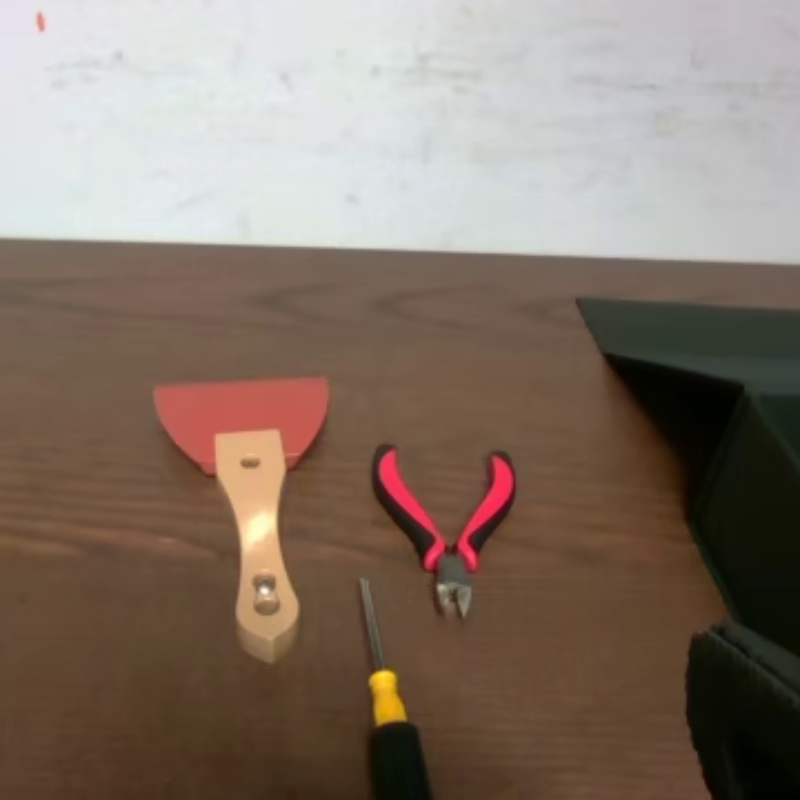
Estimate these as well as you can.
the wooden handle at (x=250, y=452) left or right of hand:
left
jaw alignment to the screwdriver:
right: 1.9cm, down: 13.9cm
the wooden handle distance to camera:
36.4cm
